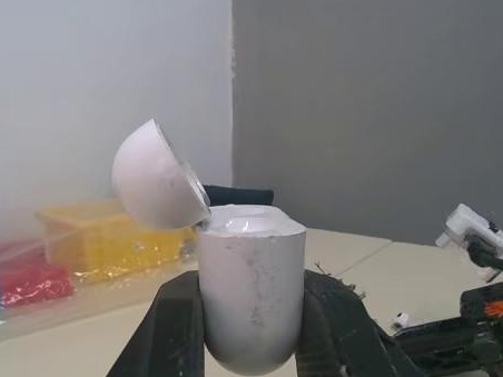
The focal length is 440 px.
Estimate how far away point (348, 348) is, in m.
0.065
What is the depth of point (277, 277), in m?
0.077
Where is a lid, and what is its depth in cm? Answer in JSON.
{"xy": [159, 190], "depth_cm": 7.6}
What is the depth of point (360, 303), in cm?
7.6
